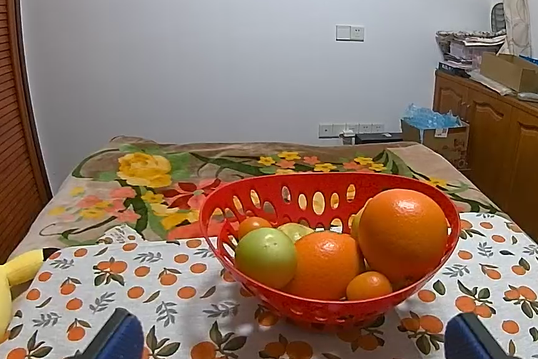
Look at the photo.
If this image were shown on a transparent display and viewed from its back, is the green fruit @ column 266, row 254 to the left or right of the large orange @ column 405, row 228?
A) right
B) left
A
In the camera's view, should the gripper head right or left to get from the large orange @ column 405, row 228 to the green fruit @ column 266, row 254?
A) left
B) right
A
